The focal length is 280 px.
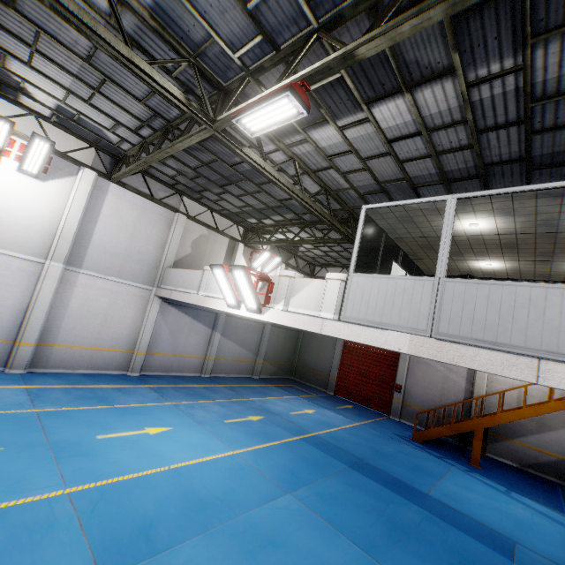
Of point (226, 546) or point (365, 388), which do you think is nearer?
point (226, 546)

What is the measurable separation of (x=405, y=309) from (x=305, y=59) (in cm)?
557

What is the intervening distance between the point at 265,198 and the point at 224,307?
19.0 ft

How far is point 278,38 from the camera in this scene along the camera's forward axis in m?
5.54

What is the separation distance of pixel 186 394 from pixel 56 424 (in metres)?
5.27

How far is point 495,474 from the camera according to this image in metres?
11.2

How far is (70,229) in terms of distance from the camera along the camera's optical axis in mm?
10883

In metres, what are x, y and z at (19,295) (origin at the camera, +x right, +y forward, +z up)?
(-9.42, 10.13, -0.46)

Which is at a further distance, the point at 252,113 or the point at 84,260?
the point at 84,260

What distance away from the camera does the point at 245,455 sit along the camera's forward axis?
26.2 feet

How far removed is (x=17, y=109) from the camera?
978cm

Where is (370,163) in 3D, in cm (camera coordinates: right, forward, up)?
(270, 870, 365)

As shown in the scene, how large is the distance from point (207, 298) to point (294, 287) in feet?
13.2

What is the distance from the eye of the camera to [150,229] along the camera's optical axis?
524 inches

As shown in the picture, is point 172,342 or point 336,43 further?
point 172,342

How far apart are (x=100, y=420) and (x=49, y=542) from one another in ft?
14.3

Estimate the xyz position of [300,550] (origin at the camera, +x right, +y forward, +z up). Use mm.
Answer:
(322, 5027, -4768)

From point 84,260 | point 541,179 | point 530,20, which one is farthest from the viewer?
point 84,260

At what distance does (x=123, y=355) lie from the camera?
12.8 meters

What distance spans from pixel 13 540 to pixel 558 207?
34.3 feet

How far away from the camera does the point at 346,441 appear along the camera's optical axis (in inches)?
431

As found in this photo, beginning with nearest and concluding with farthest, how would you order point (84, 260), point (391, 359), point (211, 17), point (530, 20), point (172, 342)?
point (530, 20) < point (211, 17) < point (84, 260) < point (172, 342) < point (391, 359)

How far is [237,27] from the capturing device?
5523mm
